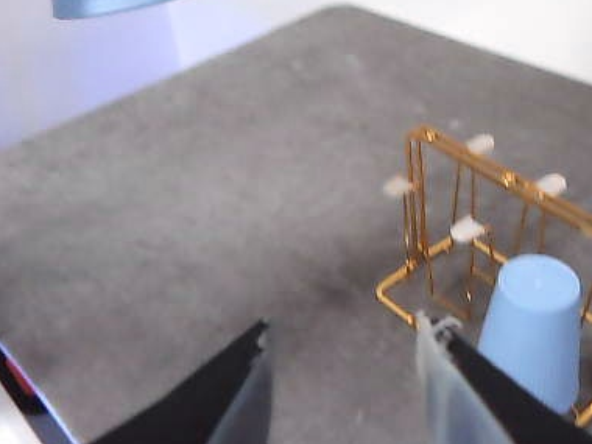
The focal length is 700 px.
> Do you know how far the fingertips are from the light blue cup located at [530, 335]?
Approximately 38.0 cm
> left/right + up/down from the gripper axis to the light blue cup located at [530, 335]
Right 11.7 cm, then down 18.7 cm
